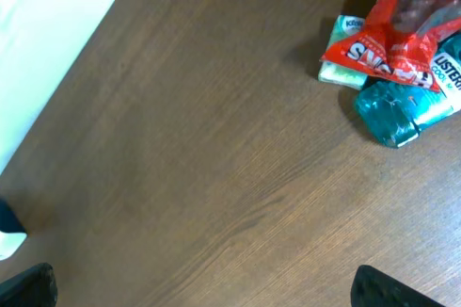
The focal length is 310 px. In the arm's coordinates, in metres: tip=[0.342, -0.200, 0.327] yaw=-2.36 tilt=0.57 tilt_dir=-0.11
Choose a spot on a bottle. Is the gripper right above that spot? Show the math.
Bottle: at (400, 108)
Where the gripper would land: (296, 195)
Gap right in the image ~ 0.111 m
Gap up in the image ~ 0.101 m
Image right, in the arm's axes = (cos(yaw), sin(yaw)) = (cos(-2.36), sin(-2.36)) = (-0.710, -0.704)
Image up, in the arm's axes = (-sin(yaw), cos(yaw)) = (0.704, -0.710)
Move = gap right * image right + gap up * image up = 0.111 * (-0.710, -0.704) + 0.101 * (0.704, -0.710) = (-0.008, -0.150) m
Target = tip + move = (0.342, -0.200) + (-0.008, -0.150) = (0.334, -0.350) m
Length of the move = sqrt((-0.008)**2 + (-0.150)**2) = 0.150 m
Lined up (within 0.02 m)? 0.150 >= 0.02, so no
